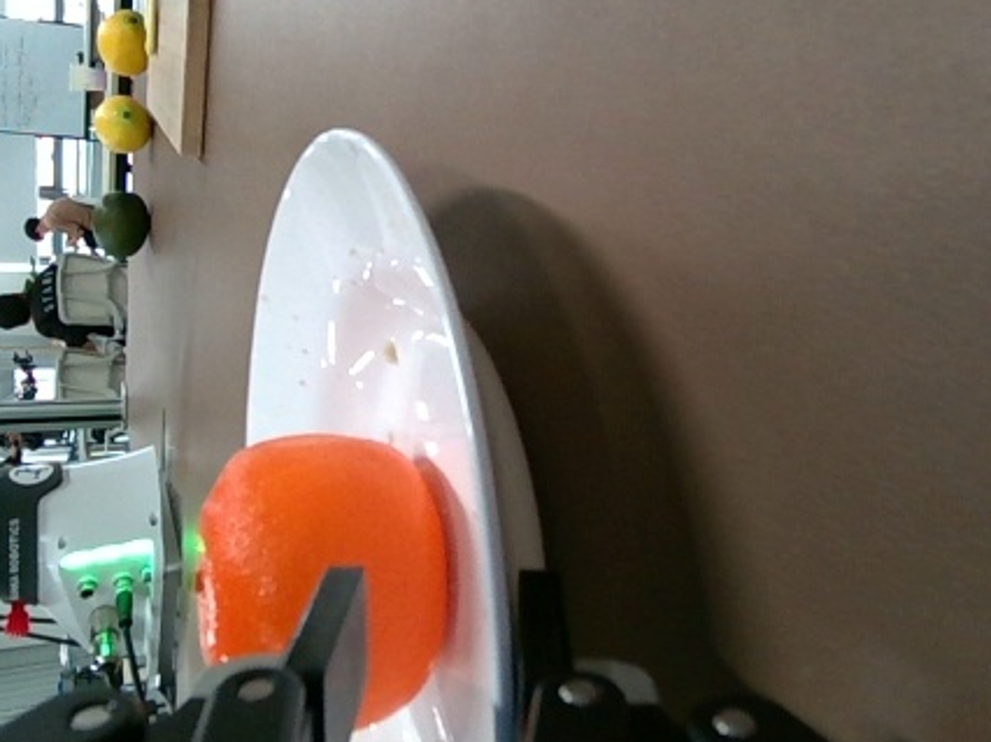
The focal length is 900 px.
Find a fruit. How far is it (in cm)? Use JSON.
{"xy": [296, 508], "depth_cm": 19.9}
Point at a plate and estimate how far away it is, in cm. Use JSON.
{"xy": [364, 350], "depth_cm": 27.0}
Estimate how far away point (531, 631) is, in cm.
13.4
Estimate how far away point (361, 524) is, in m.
0.199
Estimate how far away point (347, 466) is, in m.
0.210
